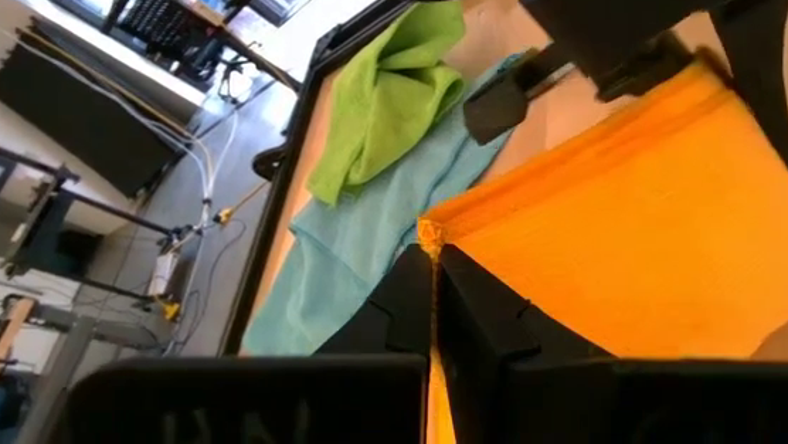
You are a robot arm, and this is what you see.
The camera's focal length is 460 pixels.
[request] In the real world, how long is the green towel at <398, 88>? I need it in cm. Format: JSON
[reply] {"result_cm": 23.2}
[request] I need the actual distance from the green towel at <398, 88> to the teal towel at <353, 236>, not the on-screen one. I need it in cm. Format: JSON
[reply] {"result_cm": 15.4}
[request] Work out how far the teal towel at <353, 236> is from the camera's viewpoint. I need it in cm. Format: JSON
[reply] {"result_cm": 46.5}
